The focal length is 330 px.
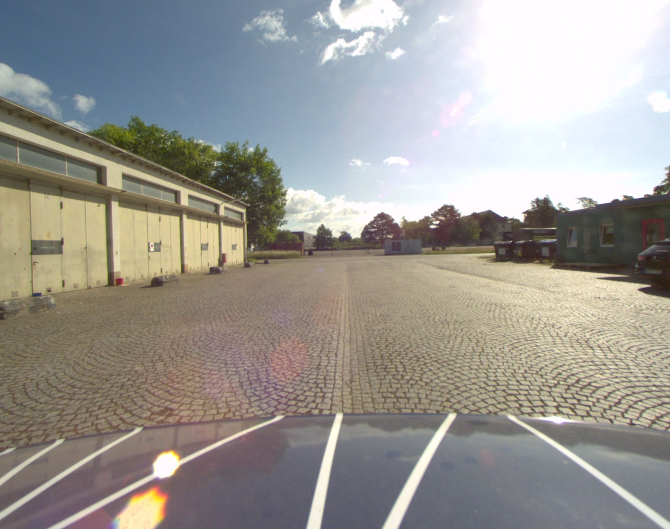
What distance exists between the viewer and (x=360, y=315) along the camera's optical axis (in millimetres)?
8339

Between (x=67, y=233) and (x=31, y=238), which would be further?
(x=67, y=233)

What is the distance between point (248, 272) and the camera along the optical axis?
68.9 feet

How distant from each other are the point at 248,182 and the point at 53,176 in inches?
1092

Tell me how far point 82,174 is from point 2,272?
5551 millimetres

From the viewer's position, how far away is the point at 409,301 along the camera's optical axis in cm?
980

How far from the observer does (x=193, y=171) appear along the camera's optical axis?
3026 centimetres

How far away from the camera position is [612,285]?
11.8 meters

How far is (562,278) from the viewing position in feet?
46.5

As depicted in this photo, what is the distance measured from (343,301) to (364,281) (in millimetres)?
5893

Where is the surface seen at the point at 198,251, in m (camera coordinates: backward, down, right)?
(-21.86, -0.90, -8.84)

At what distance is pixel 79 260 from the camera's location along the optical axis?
1217 centimetres

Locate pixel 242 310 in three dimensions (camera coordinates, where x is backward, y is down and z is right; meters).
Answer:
(-8.92, 1.19, -2.44)

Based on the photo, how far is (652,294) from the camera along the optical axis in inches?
382

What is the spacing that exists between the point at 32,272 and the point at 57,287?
3.29 ft

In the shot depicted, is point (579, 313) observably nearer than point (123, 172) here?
Yes

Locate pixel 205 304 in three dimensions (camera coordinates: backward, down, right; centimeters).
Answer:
(-986, 113, -375)

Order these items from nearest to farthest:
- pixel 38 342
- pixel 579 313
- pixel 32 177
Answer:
pixel 38 342 → pixel 579 313 → pixel 32 177

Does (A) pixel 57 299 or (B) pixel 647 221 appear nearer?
(A) pixel 57 299

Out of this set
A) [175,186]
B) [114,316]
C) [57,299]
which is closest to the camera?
[114,316]

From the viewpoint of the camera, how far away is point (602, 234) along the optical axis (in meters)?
17.1

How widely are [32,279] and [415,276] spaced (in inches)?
602

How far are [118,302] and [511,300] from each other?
38.6 feet
